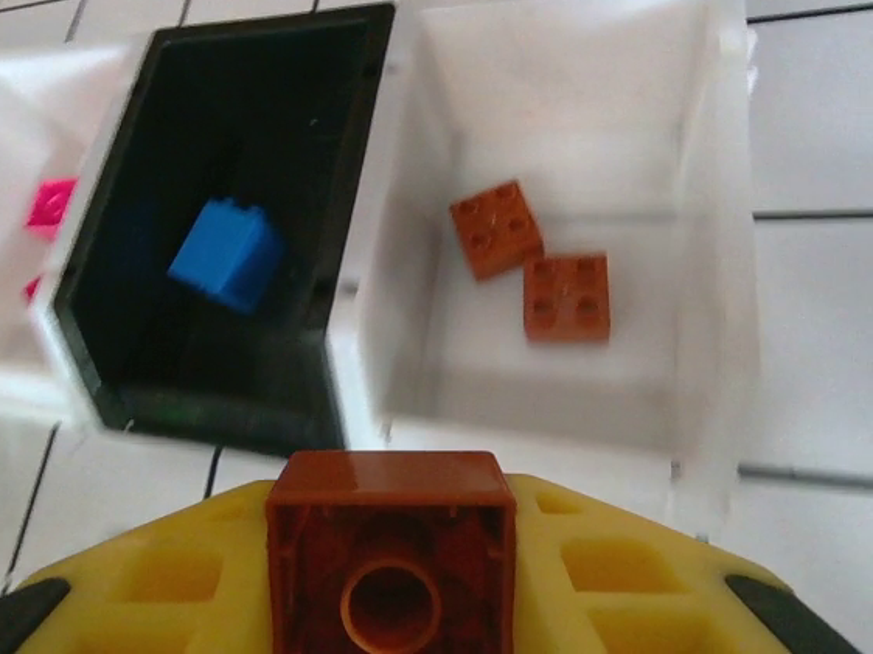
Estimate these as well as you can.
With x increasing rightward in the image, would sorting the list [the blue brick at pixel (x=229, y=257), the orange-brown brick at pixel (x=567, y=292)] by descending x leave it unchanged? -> No
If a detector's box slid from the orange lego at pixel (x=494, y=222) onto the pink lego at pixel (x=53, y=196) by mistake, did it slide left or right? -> Left
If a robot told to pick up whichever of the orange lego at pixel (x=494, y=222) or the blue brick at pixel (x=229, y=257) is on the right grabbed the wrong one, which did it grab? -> The blue brick
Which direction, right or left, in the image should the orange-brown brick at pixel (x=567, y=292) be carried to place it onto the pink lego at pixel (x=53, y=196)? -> Left
